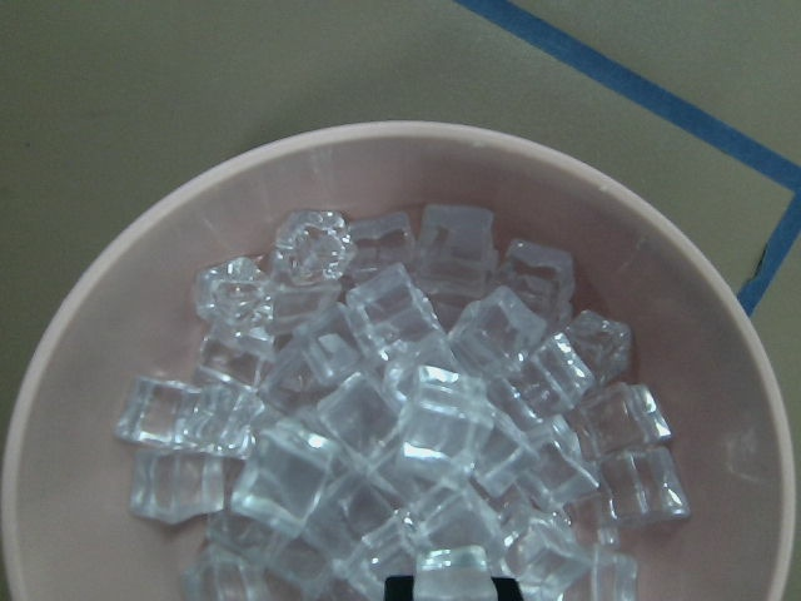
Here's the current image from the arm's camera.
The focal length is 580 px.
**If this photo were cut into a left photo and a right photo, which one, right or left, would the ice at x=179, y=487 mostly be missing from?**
right

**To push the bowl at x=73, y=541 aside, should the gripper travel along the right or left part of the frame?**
left

